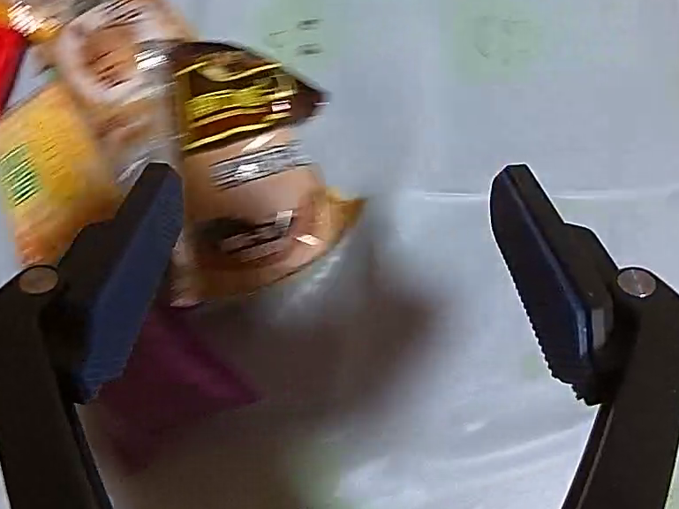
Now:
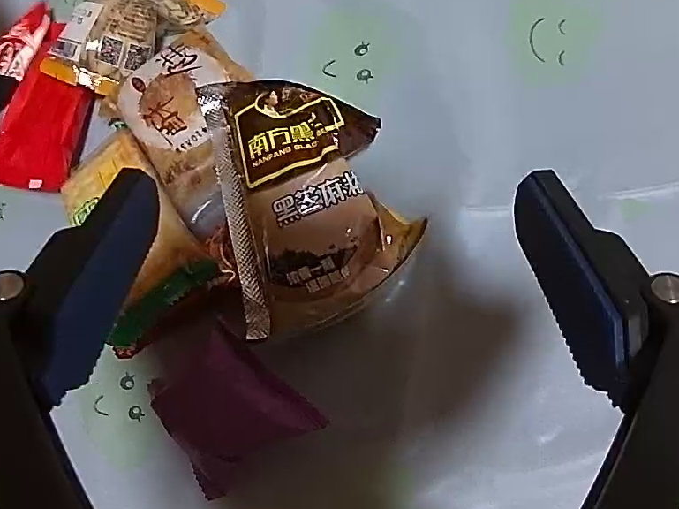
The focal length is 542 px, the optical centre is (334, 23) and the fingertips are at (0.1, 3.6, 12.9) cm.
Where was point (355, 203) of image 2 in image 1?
[296, 174]
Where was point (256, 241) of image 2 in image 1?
[190, 204]
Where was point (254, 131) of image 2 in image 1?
[196, 91]
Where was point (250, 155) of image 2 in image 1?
[189, 116]
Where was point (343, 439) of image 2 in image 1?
[269, 415]
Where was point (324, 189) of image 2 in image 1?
[266, 157]
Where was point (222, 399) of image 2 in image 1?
[149, 367]
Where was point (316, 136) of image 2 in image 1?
[262, 102]
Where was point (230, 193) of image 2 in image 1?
[166, 152]
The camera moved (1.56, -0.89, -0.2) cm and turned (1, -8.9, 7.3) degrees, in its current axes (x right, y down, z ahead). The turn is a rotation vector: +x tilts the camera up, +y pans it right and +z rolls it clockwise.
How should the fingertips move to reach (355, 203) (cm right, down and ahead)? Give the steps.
Same point in image 1: (296, 174)
Lens distortion: small
With the camera's turn undone = (296, 174) rotated by (-1, 8.9, -7.3) degrees = (400, 183)
Shift in x = 400 - 355 = 45 px
Pixels from centre = 400 - 334 = 66 px
Depth = (focal length × move right - pixels from centre × move ahead) / shift = (542 × 1.56 - 66 × (-0.2)) / 45 = (845.52 - (-13.2)) / 45 = 858.72 / 45 = 19.1 cm
Right of the camera ≈ 0.8 cm
Down from the camera ≈ 6.6 cm
From the fingertips = (right, down, depth) - fingertips = (0.8, 6.6, 19.1) - (0.1, 3.6, 12.9) = (0.7, 3.0, 6.2) cm
Between the fingers? no
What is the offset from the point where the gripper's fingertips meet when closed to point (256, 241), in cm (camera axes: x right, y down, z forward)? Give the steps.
Same point in image 1: (190, 204)
Lens distortion: large, but it has little effect on this depth
With the camera's turn undone = (190, 204) rotated by (-1, 8.9, -7.3) degrees = (300, 221)
Shift in x = 300 - 256 = 44 px
Pixels from centre = 300 - 334 = -34 px
Depth = (focal length × move right - pixels from centre × move ahead) / shift = (542 × 1.56 - (-34) × (-0.2)) / 44 = (845.52 - 6.8) / 44 = 838.72 / 44 = 19.1 cm
Right of the camera ≈ -2.9 cm
Down from the camera ≈ 8.2 cm
From the fingertips = (right, down, depth) - fingertips = (-2.9, 8.2, 19.1) - (0.1, 3.6, 12.9) = (-3.0, 4.6, 6.2) cm
Between the fingers? no
